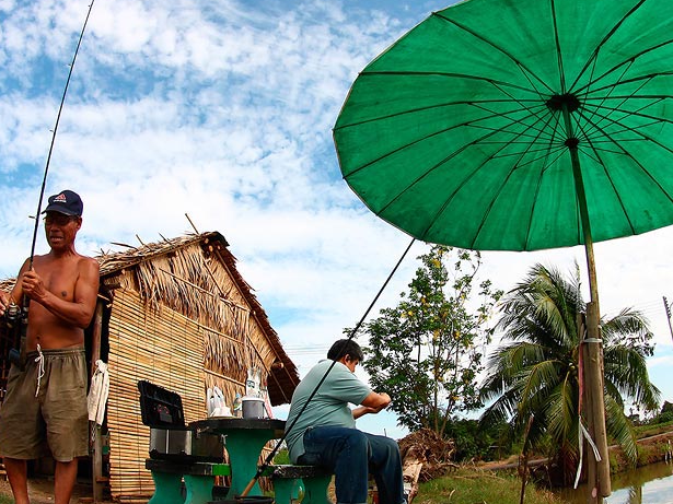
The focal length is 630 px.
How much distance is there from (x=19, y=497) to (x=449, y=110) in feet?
10.5

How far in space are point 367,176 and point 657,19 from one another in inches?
64.3

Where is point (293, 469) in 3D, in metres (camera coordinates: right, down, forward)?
(-0.29, 1.48, 4.23)

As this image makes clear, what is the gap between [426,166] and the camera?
367 centimetres

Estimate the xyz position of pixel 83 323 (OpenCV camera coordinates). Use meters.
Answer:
(-1.45, 0.41, 3.64)

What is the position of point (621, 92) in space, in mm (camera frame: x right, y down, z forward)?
(1469, -821, 3277)

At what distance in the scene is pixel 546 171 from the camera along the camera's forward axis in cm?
387

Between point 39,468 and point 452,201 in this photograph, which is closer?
point 452,201

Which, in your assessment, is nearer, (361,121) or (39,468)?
(361,121)

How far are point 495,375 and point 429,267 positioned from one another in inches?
144

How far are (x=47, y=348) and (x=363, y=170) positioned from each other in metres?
2.08

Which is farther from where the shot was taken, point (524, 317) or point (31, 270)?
point (524, 317)

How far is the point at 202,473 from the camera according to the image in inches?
175

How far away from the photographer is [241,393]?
34.2 feet

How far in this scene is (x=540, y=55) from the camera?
9.87ft

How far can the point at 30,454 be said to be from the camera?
357cm

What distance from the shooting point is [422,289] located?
1878cm

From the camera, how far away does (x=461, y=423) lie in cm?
2013

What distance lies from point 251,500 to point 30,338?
5.31 ft

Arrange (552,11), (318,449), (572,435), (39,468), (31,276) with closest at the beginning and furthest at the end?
1. (552,11)
2. (31,276)
3. (318,449)
4. (39,468)
5. (572,435)

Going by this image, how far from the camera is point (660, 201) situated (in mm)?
3901

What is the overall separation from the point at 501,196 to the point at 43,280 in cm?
279

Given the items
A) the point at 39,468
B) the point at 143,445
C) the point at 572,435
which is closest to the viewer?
the point at 143,445
